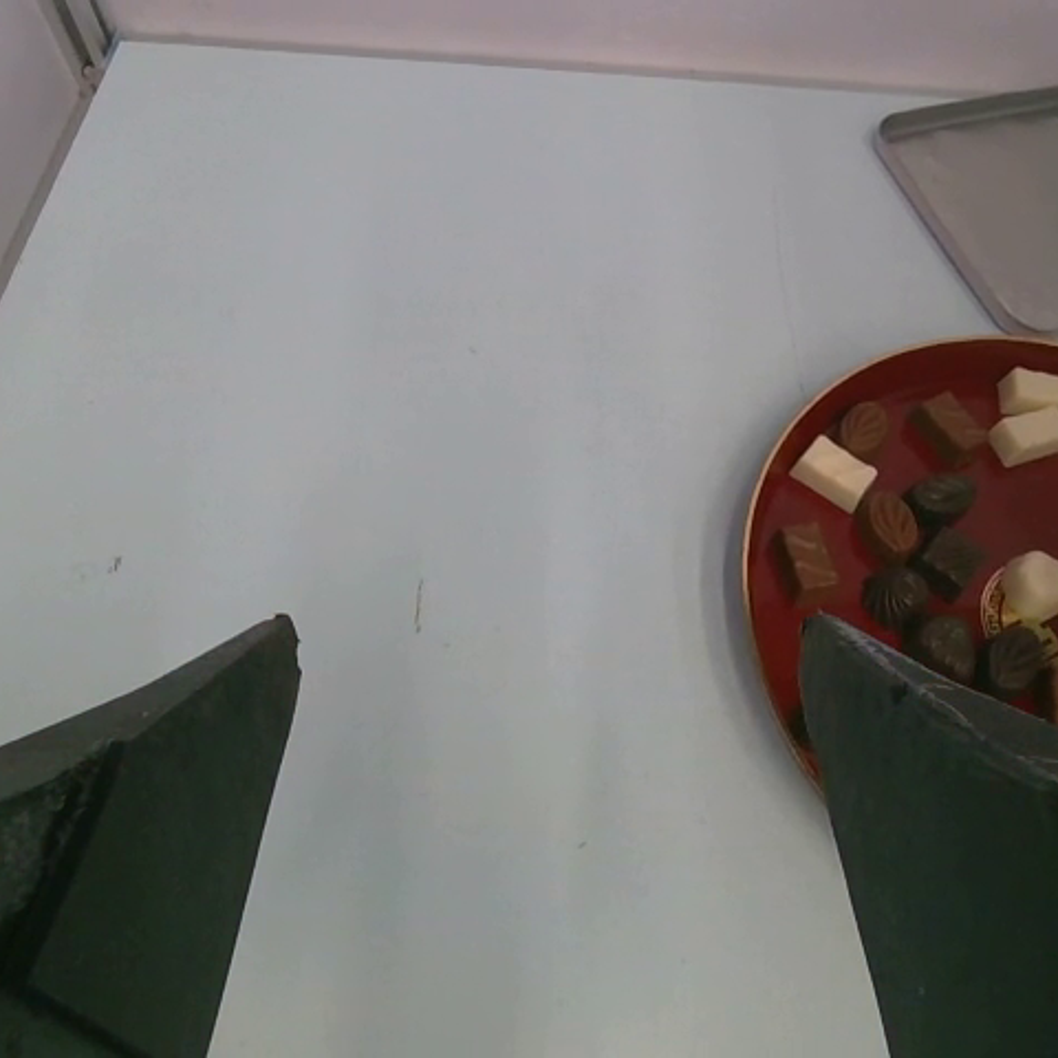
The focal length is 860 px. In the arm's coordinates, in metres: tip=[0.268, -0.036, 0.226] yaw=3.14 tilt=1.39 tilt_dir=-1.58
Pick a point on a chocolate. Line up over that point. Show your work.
Chocolate: pixel (942, 419)
Where the gripper would land: (533, 852)
Offset right in the image ≈ 0.201 m
Offset up in the image ≈ 0.200 m
Image right, in the arm's axes = (cos(yaw), sin(yaw)) = (cos(3.14), sin(3.14)) = (-1.000, 0.002)
Image up, in the arm's axes = (-sin(yaw), cos(yaw)) = (-0.002, -1.000)
Move = offset right * image right + offset up * image up = 0.201 * (-1.000, 0.002) + 0.200 * (-0.002, -1.000) = (-0.201, -0.200) m
New position = tip + move = (0.268, -0.036) + (-0.201, -0.200) = (0.067, -0.236) m
Distance to move = sqrt((-0.201)^2 + (-0.200)^2) = 0.284 m
Lined up to begin with (within 0.02 m)? 0.284 >= 0.02, so no
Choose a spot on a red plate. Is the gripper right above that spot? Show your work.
Red plate: pixel (1045, 505)
Where the gripper would land: (533, 852)
Offset right in the image ≈ 0.250 m
Offset up in the image ≈ 0.159 m
Image right, in the arm's axes = (cos(yaw), sin(yaw)) = (cos(3.14), sin(3.14)) = (-1.000, 0.002)
Image up, in the arm's axes = (-sin(yaw), cos(yaw)) = (-0.002, -1.000)
Move = offset right * image right + offset up * image up = 0.250 * (-1.000, 0.002) + 0.159 * (-0.002, -1.000) = (-0.250, -0.159) m
New position = tip + move = (0.268, -0.036) + (-0.250, -0.159) = (0.018, -0.195) m
Distance to move = sqrt((-0.250)^2 + (-0.159)^2) = 0.296 m
Lined up (within 0.02 m)? 0.296 >= 0.02, so no
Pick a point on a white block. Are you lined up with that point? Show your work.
White block: pixel (825, 468)
Where the gripper would land: (533, 852)
Offset right in the image ≈ 0.137 m
Offset up in the image ≈ 0.170 m
Image right, in the arm's axes = (cos(yaw), sin(yaw)) = (cos(3.14), sin(3.14)) = (-1.000, 0.002)
Image up, in the arm's axes = (-sin(yaw), cos(yaw)) = (-0.002, -1.000)
Move = offset right * image right + offset up * image up = 0.137 * (-1.000, 0.002) + 0.170 * (-0.002, -1.000) = (-0.137, -0.170) m
New position = tip + move = (0.268, -0.036) + (-0.137, -0.170) = (0.131, -0.206) m
Distance to move = sqrt((-0.137)^2 + (-0.170)^2) = 0.218 m
Lined up (within 0.02 m)? 0.218 >= 0.02, so no
